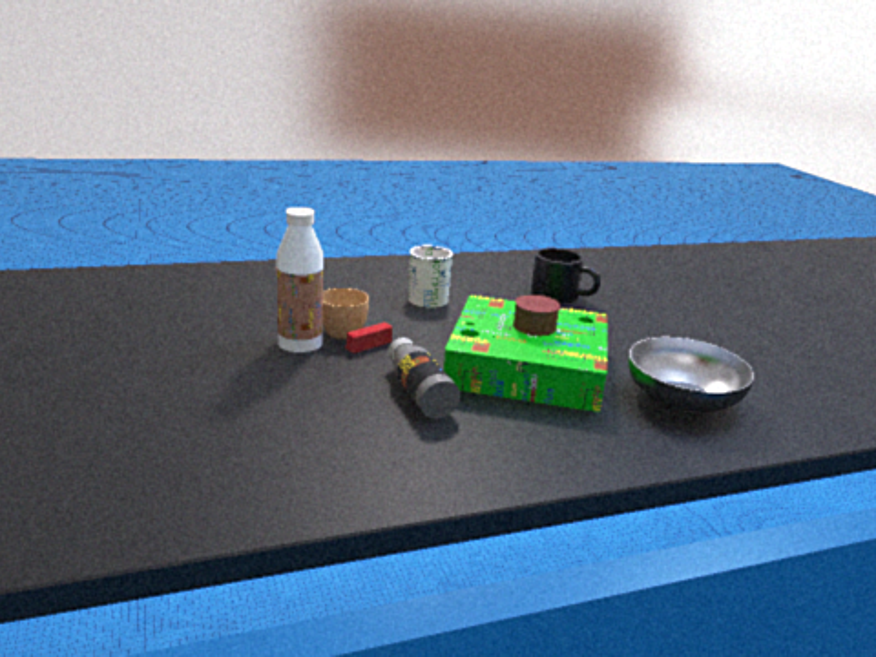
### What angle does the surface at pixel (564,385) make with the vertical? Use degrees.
0

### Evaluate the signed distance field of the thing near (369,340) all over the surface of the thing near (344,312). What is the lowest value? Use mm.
13

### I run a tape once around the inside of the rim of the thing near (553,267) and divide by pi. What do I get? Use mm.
62

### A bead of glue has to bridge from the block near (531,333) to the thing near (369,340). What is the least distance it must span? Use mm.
81

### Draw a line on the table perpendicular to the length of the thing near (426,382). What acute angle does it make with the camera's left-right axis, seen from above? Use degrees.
24

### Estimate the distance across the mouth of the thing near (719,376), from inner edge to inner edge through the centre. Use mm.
132

